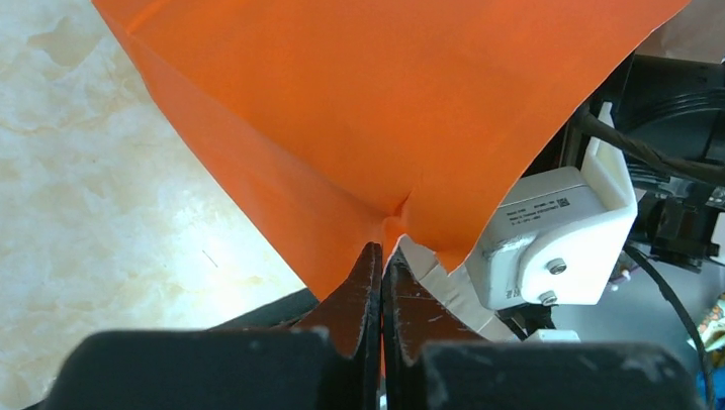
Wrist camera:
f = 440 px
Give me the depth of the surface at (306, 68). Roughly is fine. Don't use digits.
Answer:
eighteen centimetres
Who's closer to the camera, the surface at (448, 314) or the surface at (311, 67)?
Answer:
the surface at (448, 314)
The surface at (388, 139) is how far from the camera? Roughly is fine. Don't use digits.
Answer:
fifteen centimetres
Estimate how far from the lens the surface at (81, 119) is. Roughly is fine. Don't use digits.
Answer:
thirty-two centimetres
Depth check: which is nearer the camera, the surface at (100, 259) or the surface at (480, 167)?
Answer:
the surface at (480, 167)
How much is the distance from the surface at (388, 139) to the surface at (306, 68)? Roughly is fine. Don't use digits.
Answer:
six centimetres
